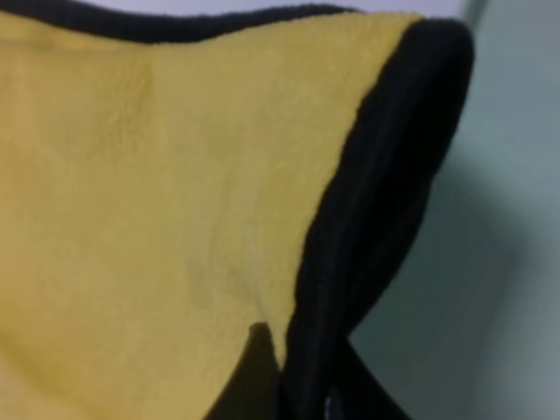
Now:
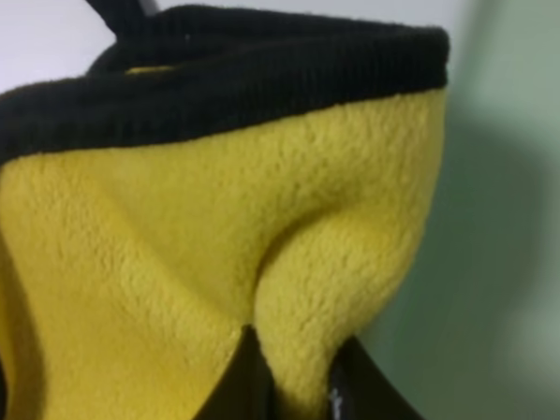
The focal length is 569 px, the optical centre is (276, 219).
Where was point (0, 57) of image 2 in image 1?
out of view
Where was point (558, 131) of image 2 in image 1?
[534, 93]
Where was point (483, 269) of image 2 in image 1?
[458, 198]
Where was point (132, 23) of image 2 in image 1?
out of view
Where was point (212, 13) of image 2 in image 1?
out of view
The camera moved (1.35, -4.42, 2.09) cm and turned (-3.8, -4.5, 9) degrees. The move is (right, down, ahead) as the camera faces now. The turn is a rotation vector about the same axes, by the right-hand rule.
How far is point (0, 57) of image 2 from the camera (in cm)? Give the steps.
In image 1: out of view, so can't triangulate
Estimated depth: about 17.7 cm
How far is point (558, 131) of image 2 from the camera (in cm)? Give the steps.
In image 1: (534, 93)
Lens distortion: small
Corrected for the turn = (534, 93) rotated by (3.8, 4.5, -9) degrees = (568, 2)
Parallax in y = 2 - 131 = -129 px
Pixels from centre = 2 - 219 = -217 px
Depth = (focal length * move down - pixels from centre * move ahead) / parallax = (569 * (-4.42) - (-217) * 2.09) / (-129) = (-2514.98 - (-453.53)) / (-129) = -2061.45 / (-129) = 16.0 cm
